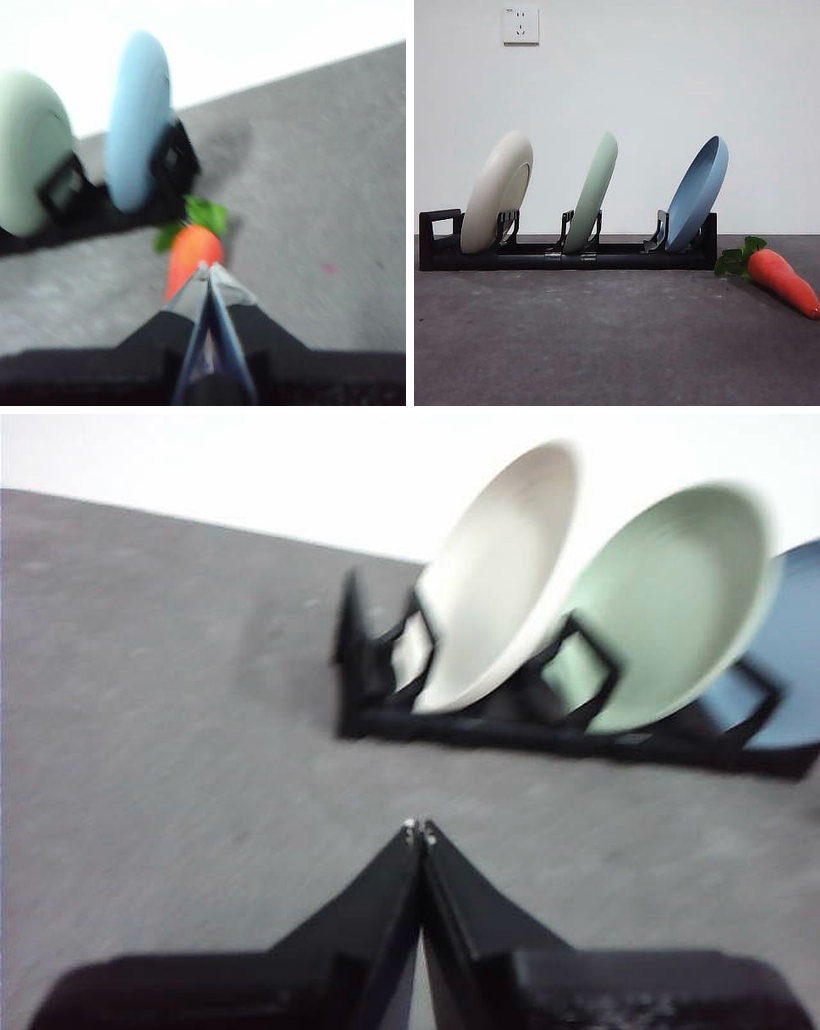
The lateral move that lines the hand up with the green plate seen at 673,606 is 0.197 m right.
